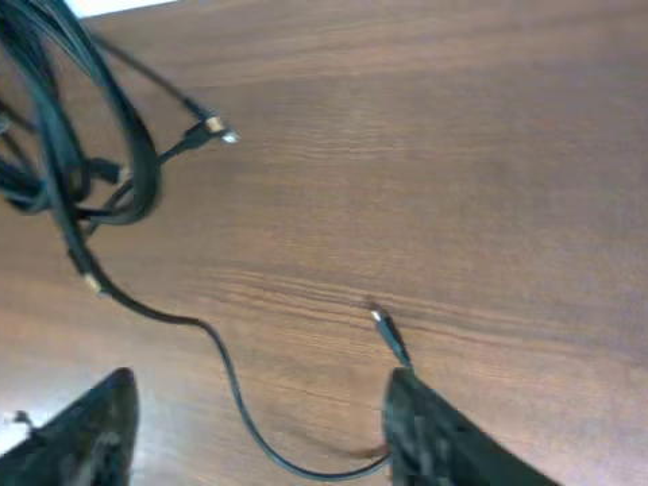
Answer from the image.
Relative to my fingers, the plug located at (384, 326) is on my right.
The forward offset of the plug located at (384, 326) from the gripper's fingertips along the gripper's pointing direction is 261 millimeters.
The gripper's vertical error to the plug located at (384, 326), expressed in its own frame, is 166 millimeters down.
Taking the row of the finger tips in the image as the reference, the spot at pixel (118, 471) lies below it.
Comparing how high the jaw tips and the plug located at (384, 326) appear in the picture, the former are lower.
